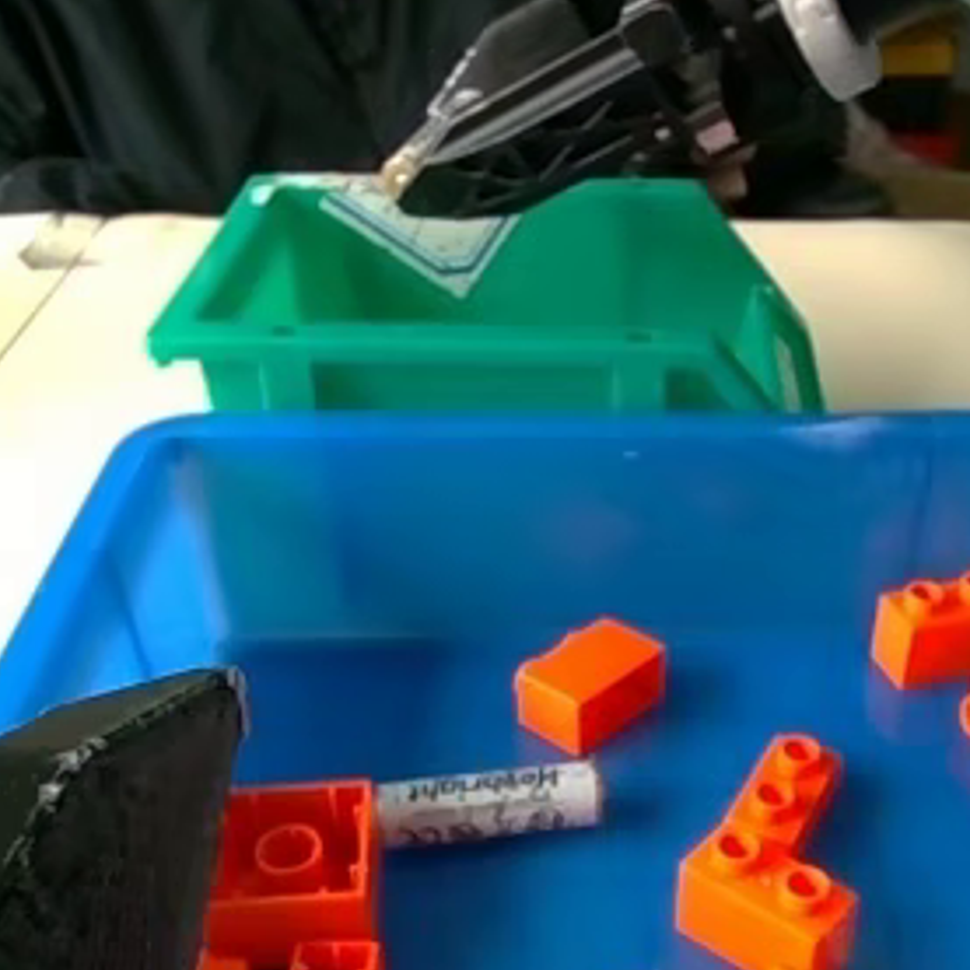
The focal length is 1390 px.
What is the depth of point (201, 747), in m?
0.09
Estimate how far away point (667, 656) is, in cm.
33.7
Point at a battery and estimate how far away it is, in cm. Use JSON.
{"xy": [551, 796], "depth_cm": 27.7}
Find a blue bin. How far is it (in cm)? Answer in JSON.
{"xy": [372, 562], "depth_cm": 33.1}
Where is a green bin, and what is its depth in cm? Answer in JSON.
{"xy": [621, 299], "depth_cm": 43.1}
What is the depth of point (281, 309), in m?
0.41
